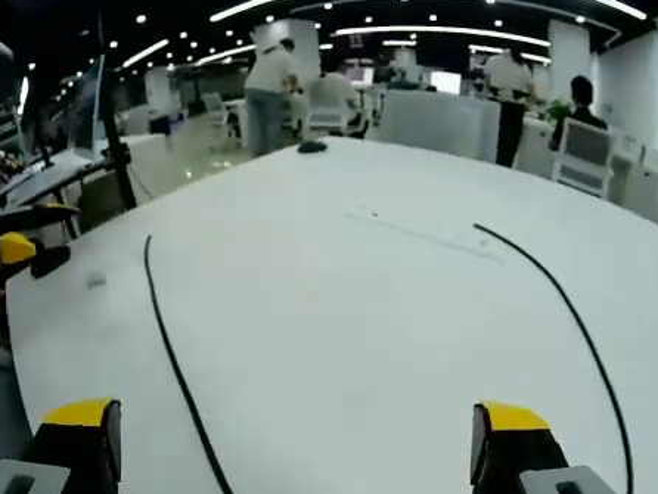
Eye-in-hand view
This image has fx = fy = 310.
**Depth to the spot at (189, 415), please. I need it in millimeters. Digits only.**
225

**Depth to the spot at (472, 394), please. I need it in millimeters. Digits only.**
244

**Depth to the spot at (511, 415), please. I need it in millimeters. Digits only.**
86

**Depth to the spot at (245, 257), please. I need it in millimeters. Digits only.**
455

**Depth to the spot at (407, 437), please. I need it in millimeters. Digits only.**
214

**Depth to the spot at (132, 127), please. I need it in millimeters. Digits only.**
2834

